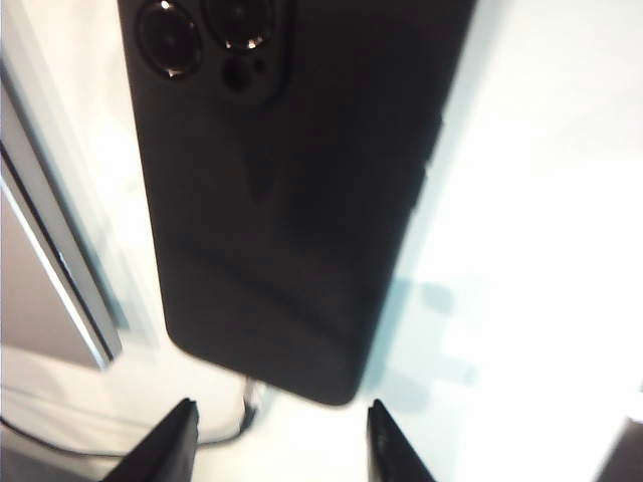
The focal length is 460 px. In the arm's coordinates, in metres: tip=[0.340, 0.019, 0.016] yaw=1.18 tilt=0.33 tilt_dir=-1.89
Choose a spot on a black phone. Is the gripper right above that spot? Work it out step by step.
Black phone: pixel (288, 121)
Going straight down, the gripper lands at: (352, 282)
Error right in the image: about -0.016 m
Error up in the image: about 0.047 m
Image right, in the arm's axes = (cos(yaw), sin(yaw)) = (cos(1.18), sin(1.18)) = (0.381, 0.925)
Image up, in the arm's axes = (-sin(yaw), cos(yaw)) = (-0.925, 0.381)
Move = error right * image right + error up * image up = -0.016 * (0.381, 0.925) + 0.047 * (-0.925, 0.381) = (-0.050, 0.003) m
Goal = tip + move = (0.340, 0.019) + (-0.050, 0.003) = (0.290, 0.022) m
Length of the move = sqrt((-0.050)^2 + 0.003^2) = 0.050 m
Lined up (within 0.02 m)? 0.050 >= 0.02, so no
